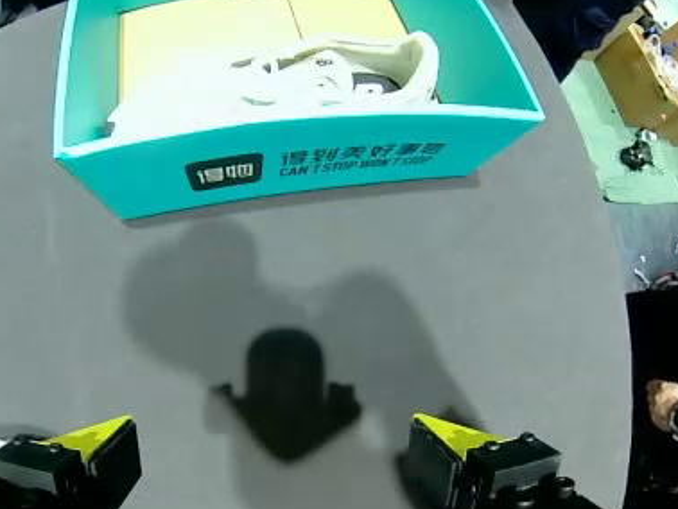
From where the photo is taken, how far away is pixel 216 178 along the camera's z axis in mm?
279

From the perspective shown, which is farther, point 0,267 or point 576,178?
point 576,178

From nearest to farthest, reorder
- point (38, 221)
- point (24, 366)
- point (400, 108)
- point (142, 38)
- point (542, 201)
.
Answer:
1. point (400, 108)
2. point (24, 366)
3. point (38, 221)
4. point (142, 38)
5. point (542, 201)

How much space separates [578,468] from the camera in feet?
1.25

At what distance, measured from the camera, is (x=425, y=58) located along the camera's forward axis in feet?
0.91

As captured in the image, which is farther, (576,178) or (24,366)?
(576,178)

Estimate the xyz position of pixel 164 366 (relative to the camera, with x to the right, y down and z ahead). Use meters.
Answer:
(-0.151, 0.098, 0.297)

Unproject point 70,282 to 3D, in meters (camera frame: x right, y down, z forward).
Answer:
(-0.247, 0.022, 0.289)

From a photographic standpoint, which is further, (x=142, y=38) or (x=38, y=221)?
(x=142, y=38)

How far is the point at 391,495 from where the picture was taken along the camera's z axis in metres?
0.32

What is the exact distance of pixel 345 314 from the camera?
344 millimetres

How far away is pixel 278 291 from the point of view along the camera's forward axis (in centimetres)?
33.4

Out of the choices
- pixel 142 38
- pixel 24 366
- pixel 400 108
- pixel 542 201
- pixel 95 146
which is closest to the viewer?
pixel 95 146

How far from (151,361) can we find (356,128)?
0.26m

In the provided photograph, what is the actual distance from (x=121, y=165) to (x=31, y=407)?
258 millimetres

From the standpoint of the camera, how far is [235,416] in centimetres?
30.3

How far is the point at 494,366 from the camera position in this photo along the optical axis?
372 millimetres

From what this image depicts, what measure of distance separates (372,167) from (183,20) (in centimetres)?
29.1

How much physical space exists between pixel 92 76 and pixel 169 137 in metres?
0.14

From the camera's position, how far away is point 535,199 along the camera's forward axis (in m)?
0.43

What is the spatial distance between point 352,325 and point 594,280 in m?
0.36

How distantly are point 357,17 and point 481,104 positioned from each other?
20.2 cm

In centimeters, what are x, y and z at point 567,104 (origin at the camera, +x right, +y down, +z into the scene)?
(37.5, -24.2, 49.7)
